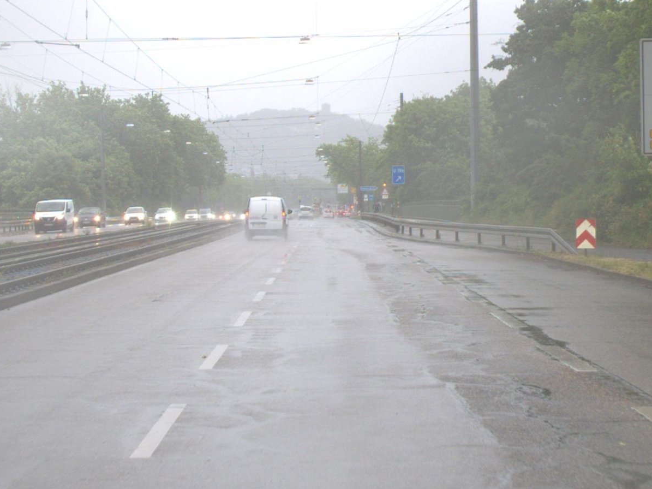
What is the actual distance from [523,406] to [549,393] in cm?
100

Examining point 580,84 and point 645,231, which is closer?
point 645,231

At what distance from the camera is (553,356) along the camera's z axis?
1878 centimetres

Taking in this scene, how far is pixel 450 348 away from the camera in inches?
768

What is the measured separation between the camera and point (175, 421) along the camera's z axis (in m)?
13.0

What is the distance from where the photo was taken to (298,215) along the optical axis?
249 feet

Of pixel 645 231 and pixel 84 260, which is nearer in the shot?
pixel 84 260

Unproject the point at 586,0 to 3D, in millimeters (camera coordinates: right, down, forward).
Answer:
(11046, -10234, 78885)

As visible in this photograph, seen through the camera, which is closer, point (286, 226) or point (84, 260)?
point (84, 260)

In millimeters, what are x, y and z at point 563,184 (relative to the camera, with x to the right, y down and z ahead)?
(9234, -2324, 72332)

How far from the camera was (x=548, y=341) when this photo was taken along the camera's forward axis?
20506 mm

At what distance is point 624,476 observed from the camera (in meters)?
10.4

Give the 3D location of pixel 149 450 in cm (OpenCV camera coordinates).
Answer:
(-110, 127, 1166)

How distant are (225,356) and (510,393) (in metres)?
4.25

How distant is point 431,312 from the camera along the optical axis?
25.9 m

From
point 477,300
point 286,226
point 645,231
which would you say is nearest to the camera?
point 477,300

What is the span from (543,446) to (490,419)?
139cm

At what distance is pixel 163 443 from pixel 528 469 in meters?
2.47

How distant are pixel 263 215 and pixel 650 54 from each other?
35960mm

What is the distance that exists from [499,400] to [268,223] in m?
61.5

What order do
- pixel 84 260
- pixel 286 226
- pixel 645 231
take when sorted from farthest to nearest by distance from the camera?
pixel 286 226 → pixel 645 231 → pixel 84 260

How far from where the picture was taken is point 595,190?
6452 cm

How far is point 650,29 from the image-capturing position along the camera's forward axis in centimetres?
4219
